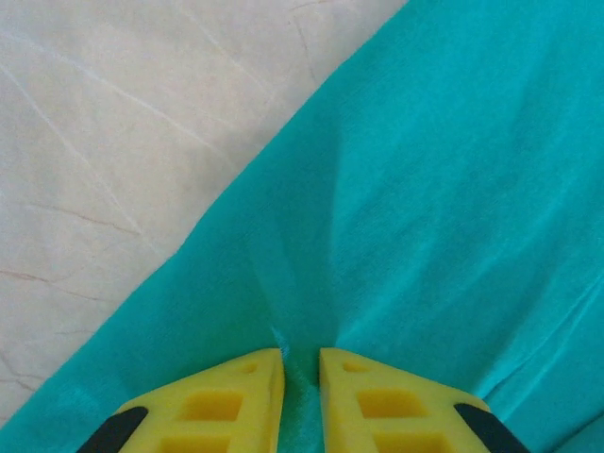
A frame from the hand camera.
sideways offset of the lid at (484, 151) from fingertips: Lid not found.
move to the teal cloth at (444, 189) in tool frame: Right by 3.6 cm, up by 4.1 cm, forward by 1.9 cm.
